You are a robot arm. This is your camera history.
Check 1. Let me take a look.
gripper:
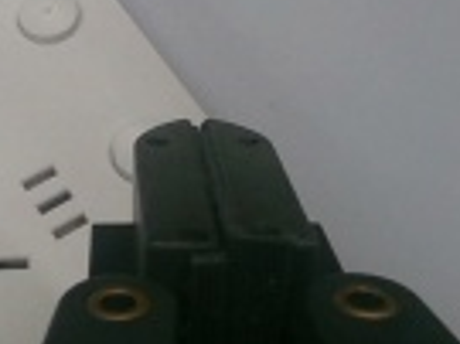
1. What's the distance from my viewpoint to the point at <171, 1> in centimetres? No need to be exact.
I'd say 21 cm.
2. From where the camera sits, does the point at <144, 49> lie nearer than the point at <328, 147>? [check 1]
yes
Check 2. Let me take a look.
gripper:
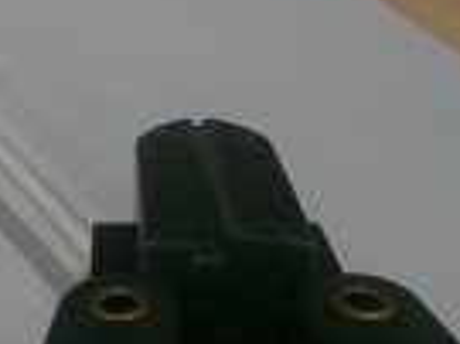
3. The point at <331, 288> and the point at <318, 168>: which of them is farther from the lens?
The point at <318, 168> is the farther one.
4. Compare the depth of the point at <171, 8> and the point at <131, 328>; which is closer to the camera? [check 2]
The point at <131, 328> is closer.
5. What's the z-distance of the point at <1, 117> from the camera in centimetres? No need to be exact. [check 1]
Around 16 cm.
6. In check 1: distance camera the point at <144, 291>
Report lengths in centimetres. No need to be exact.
7 cm.
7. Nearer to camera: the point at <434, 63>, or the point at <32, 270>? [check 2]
Should be the point at <32, 270>.
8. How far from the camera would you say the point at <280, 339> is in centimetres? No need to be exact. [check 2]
Depth: 8 cm.
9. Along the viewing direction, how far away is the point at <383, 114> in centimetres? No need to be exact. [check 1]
Somewhere near 21 cm.
